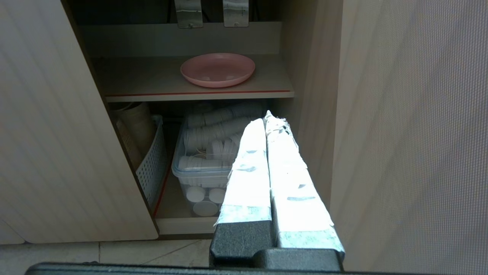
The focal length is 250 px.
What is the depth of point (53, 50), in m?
0.398
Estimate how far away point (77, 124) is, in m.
0.490
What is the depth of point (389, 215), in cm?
27.5
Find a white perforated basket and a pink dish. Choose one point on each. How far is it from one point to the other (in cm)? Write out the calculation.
White perforated basket: pixel (151, 170), depth ≈ 82.0 cm
Pink dish: pixel (212, 70), depth ≈ 69.8 cm
Difference in the image plane ≈ 37.4 cm
Depth difference = 82.0 - 69.8 = 12.2 cm
Total distance = √(difference in the image plane² + depth difference²) = √(37.4² + 12.2²) = 39.3 cm
